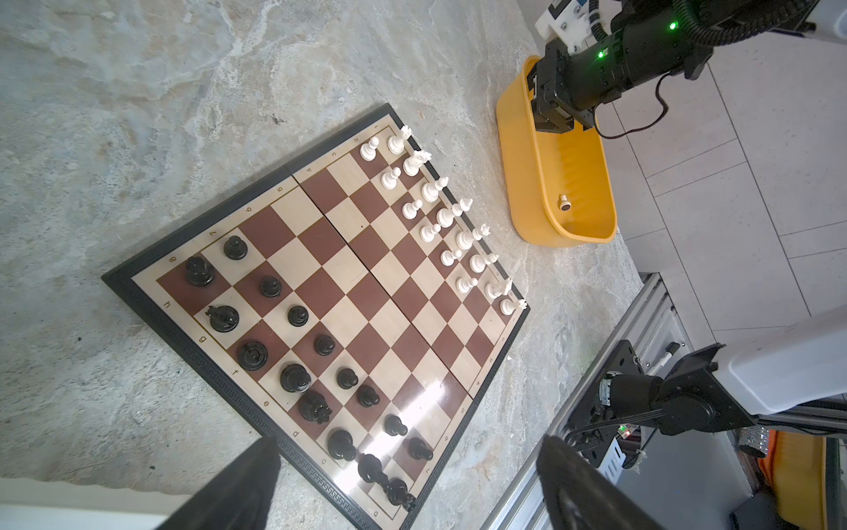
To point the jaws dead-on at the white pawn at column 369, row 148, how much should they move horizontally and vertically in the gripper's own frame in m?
0.037 metres left; 0.067 metres up.

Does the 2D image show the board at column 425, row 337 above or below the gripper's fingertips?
Above.

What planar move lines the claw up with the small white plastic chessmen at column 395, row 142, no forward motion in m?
0.011 metres left; 0.071 metres up.

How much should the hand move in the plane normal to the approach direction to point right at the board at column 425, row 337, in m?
0.019 metres right; 0.093 metres down.

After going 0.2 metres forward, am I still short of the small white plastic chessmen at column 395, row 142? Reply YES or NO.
YES.

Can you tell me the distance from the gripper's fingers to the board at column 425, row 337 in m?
About 0.205 metres.

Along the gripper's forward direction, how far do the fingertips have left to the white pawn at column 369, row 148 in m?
About 0.262 metres.

